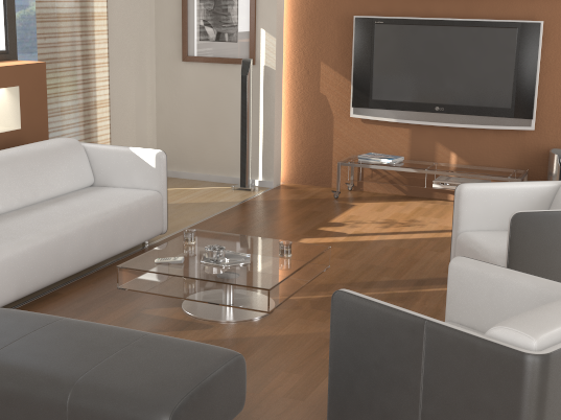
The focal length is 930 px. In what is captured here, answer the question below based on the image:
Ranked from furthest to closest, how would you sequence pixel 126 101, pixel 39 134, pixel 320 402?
pixel 126 101, pixel 39 134, pixel 320 402

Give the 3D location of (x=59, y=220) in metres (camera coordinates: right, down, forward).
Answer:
(-1.34, 0.07, 5.58)

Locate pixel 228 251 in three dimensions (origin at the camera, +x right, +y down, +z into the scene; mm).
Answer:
(-298, 235, 5279)

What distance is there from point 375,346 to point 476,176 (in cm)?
441

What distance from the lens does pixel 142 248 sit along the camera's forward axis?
253 inches

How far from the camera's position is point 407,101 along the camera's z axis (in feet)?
26.3

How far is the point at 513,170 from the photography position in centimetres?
769

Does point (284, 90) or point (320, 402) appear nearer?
point (320, 402)

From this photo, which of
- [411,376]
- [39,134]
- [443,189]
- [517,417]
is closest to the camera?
[517,417]

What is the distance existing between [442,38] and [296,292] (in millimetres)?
3586

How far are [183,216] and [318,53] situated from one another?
2.08m

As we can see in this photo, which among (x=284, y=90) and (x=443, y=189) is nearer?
(x=443, y=189)

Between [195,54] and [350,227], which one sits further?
[195,54]

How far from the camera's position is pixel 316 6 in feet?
27.0

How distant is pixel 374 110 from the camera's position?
815 centimetres

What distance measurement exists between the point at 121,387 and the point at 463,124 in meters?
5.15

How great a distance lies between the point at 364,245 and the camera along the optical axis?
6624mm

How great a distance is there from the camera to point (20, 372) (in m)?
3.51

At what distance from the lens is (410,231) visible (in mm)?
7028

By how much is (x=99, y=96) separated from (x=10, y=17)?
3.59 ft

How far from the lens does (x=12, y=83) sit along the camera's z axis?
669 cm

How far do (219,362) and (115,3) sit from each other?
510 centimetres

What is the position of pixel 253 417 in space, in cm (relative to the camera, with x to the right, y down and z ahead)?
(-12, 88, 391)
